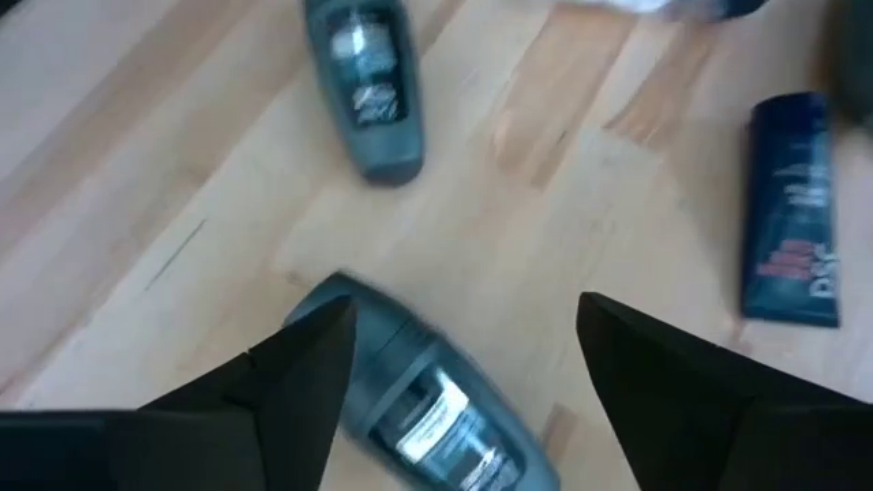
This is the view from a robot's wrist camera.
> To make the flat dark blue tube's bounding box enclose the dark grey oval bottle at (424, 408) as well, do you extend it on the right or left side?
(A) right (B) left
B
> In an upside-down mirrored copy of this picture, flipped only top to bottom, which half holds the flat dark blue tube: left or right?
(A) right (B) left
A
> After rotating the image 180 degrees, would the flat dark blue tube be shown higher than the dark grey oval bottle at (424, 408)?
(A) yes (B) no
B
